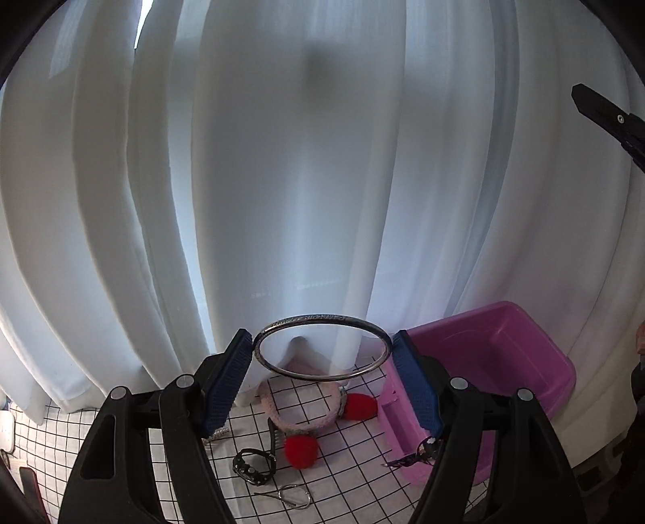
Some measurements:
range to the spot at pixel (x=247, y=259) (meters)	0.274
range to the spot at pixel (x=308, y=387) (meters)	0.435
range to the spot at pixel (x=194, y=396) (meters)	0.067
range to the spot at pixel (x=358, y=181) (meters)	0.269
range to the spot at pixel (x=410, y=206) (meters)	0.343
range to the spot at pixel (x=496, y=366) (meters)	0.431
